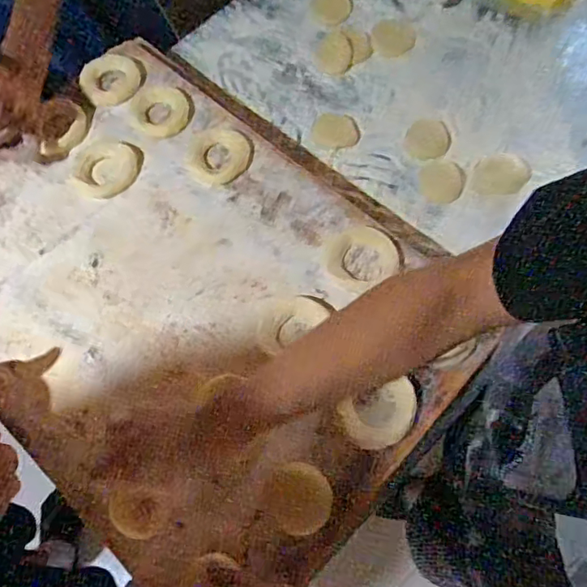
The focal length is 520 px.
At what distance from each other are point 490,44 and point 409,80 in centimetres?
13.7

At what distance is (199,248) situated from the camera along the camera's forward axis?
59.5cm

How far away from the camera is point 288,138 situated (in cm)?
72.2

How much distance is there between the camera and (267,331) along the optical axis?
21.83 inches

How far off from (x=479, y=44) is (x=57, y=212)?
63.0cm

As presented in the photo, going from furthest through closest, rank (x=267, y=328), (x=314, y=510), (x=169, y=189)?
(x=169, y=189), (x=267, y=328), (x=314, y=510)

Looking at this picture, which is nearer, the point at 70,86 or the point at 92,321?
the point at 92,321

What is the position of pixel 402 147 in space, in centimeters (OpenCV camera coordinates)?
(14.7, -19.7, 70.4)

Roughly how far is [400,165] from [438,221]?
97 millimetres

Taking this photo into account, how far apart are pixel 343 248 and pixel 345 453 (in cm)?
22.0

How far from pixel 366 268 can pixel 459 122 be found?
29.1 centimetres

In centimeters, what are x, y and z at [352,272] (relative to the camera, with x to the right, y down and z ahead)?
(6.5, -2.4, 57.6)

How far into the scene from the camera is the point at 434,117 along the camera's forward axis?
0.722 metres

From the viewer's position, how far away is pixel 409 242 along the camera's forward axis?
2.183 ft

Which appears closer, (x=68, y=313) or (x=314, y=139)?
(x=68, y=313)

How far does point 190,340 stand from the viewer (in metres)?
0.557

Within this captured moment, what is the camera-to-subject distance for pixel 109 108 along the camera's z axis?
2.163 ft

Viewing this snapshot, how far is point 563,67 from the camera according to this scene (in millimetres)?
744

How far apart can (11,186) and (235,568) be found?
0.506 metres

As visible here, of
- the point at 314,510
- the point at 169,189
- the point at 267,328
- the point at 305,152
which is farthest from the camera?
the point at 305,152

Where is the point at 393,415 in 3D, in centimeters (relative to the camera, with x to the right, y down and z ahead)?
(9.8, 12.0, 51.2)

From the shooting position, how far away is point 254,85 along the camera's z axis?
0.758 m

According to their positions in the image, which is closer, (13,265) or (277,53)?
(13,265)
